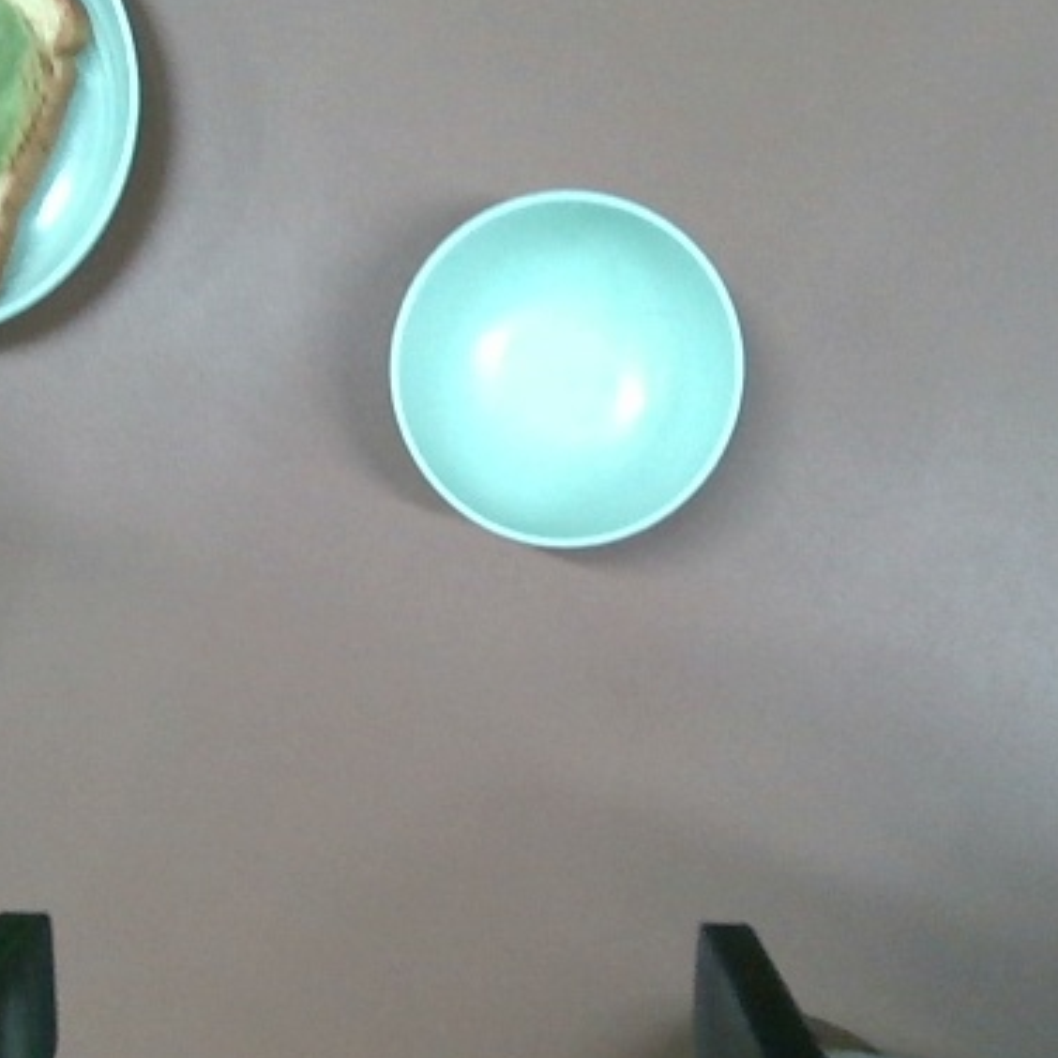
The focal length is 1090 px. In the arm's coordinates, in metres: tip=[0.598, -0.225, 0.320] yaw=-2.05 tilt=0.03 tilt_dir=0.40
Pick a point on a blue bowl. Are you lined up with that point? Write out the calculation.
Blue bowl: at (569, 333)
Spot straight below the gripper: (443, 661)
Error right in the image ≈ 0.057 m
Error up in the image ≈ 0.141 m
Image right, in the arm's axes = (cos(yaw), sin(yaw)) = (cos(-2.05), sin(-2.05)) = (-0.461, -0.887)
Image up, in the arm's axes = (-sin(yaw), cos(yaw)) = (0.887, -0.461)
Move = error right × image right + error up × image up = 0.057 × (-0.461, -0.887) + 0.141 × (0.887, -0.461) = (0.099, -0.116) m
New position = tip + move = (0.598, -0.225) + (0.099, -0.116) = (0.697, -0.341) m
Length of the move = √(0.099² + (-0.116)²) = 0.153 m
Lined up (within 0.02 m)? 0.153 ≥ 0.02, so no
